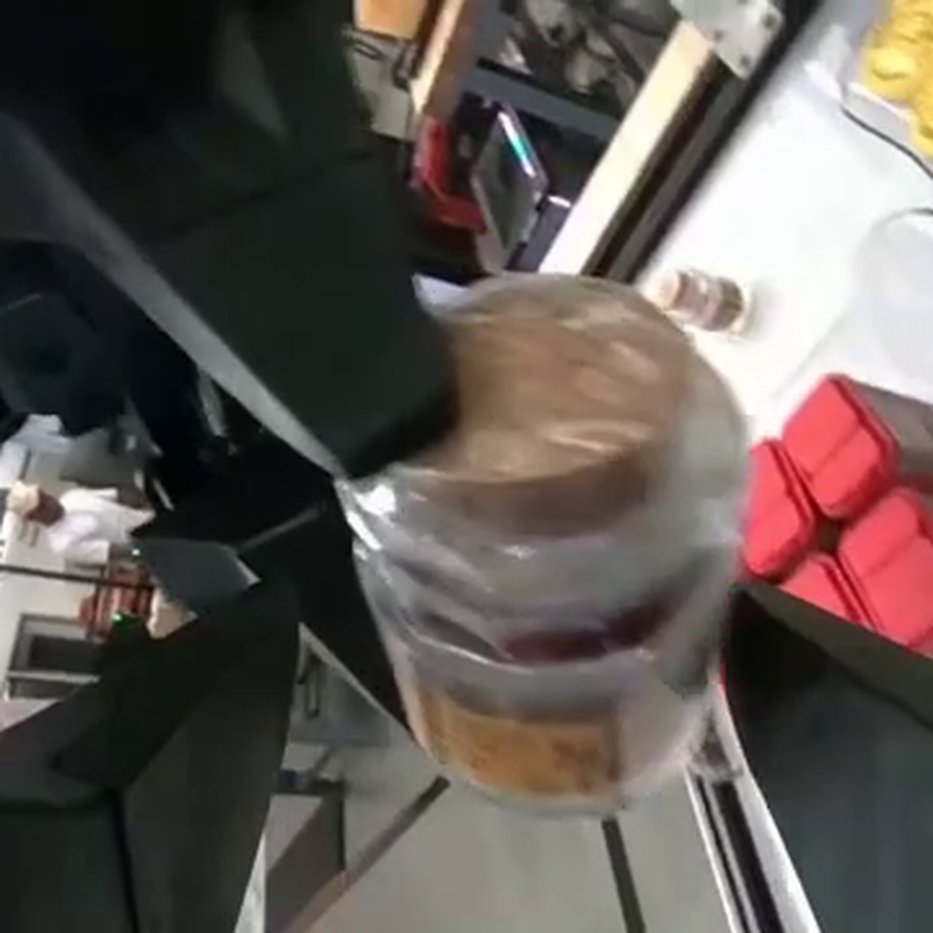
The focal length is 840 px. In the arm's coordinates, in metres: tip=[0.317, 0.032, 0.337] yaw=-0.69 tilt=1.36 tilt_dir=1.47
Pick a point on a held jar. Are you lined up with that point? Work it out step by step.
Held jar: at (553, 522)
Where the gripper would land if lowered straight down: right of the image
Gap right in the image ≈ 0.038 m (measured in the arm's xy plane; from this camera angle, the point appears left of the landing spot)
Gap up in the image ≈ -0.010 m
Image right, in the arm's axes = (cos(yaw), sin(yaw)) = (cos(-0.69), sin(-0.69)) = (0.771, -0.637)
Image up, in the arm's axes = (-sin(yaw), cos(yaw)) = (0.637, 0.771)
Move = gap right × image right + gap up × image up = 0.038 × (0.771, -0.637) + (-0.010) × (0.637, 0.771) = (0.023, -0.032) m
New position = tip + move = (0.317, 0.032) + (0.023, -0.032) = (0.340, 0.000) m
Length of the move = √(0.023² + (-0.032)²) = 0.039 m
Lined up (within 0.02 m)? 0.039 ≥ 0.02, so no
